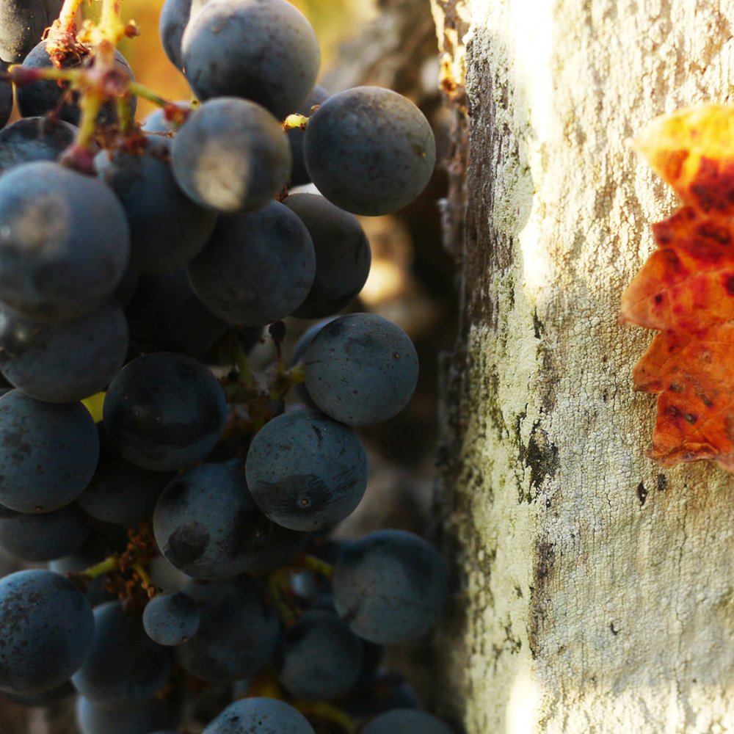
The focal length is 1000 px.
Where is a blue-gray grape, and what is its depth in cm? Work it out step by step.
Pixel: (155, 208)
Opposite edges: (124, 150), (184, 263)
Size in pixels = sqrt((184 - 124)^2 + (263 - 150)^2) = 128 px
Actual size: about 1.4 cm
Depth = focal length * actual size / size in pixels = 1000 * 1.4 / 128 = 10.9 cm
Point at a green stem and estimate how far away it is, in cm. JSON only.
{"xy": [147, 94], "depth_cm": 10.8}
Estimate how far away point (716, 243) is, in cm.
11.7
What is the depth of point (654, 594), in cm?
13.0
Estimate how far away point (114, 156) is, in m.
0.111
